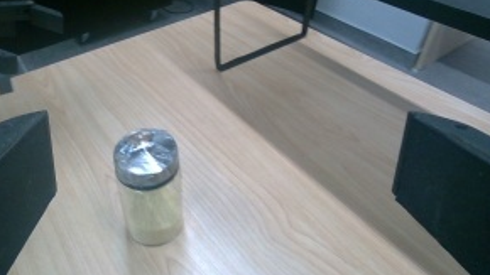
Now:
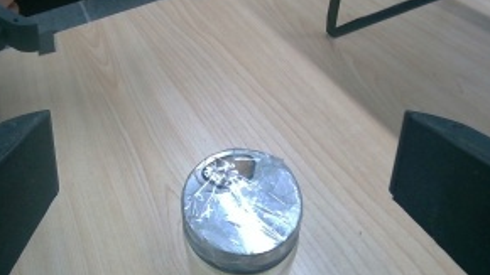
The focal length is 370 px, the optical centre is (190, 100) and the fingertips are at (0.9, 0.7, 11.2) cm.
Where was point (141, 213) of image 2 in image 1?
[89, 192]
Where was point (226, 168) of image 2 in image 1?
[137, 138]
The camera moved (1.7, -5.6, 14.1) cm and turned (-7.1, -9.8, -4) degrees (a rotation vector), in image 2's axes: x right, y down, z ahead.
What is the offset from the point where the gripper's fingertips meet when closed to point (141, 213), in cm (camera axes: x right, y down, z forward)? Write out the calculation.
Same point in image 1: (89, 192)
Lens distortion: small
With the camera's turn undone = (89, 192) rotated by (7.1, 9.8, 4) degrees = (152, 138)
Parallax in y = 138 - 213 = -75 px
Pixels from centre = 138 - 100 = 38 px
Depth = (focal length * move down - pixels from centre * move ahead) / parallax = (370 * (-5.6) - 38 * 14.1) / (-75) = (-2072 - 535.8) / (-75) = -2607.8 / (-75) = 34.8 cm
Right of the camera = (x - centre x) * depth / focal length = (141 - 190) * 34.8 / 370 = -4.6 cm
Down from the camera = (y - centre y) * depth / focal length = (213 - 100) * 34.8 / 370 = 10.6 cm
Offset = (right, down, depth) - fingertips = (-4.6, 10.6, 34.8) - (0.9, 0.7, 11.2) = (-5.5, 9.9, 23.6) cm
If I closed now, would that point be between the fingertips? no
